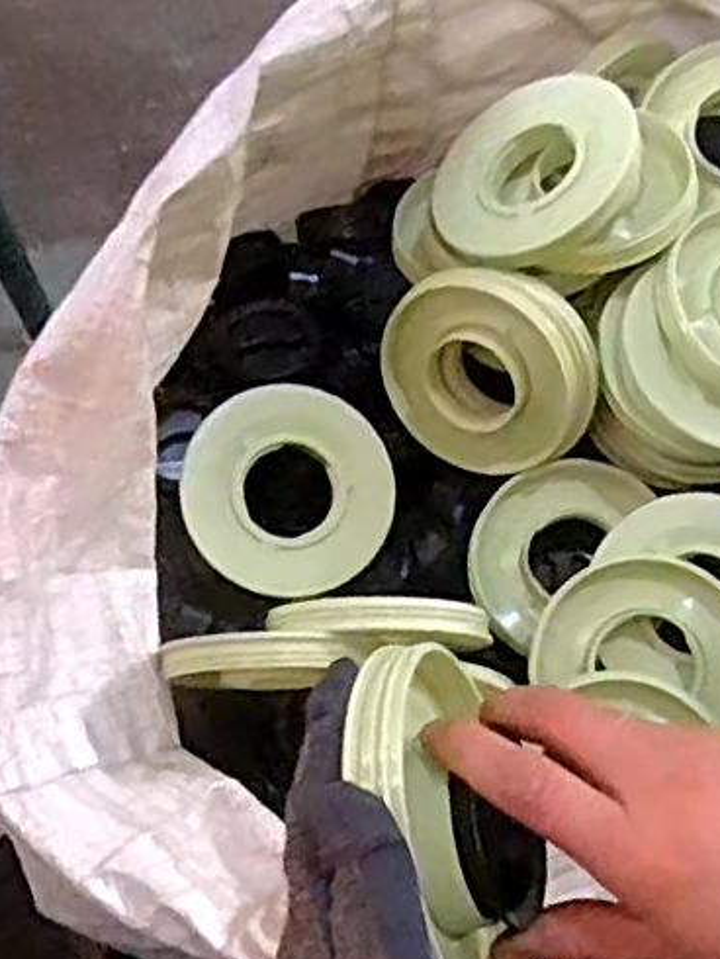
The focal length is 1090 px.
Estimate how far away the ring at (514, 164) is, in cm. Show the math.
Opposite edges: (435, 175), (638, 175)
Physical size: about 12.1 cm
Size in pixels = 638 - 435 = 203 px
Distance from the camera = focal length * physical size / size in pixels = 1090 * 12.1 / 203 = 65.0 cm
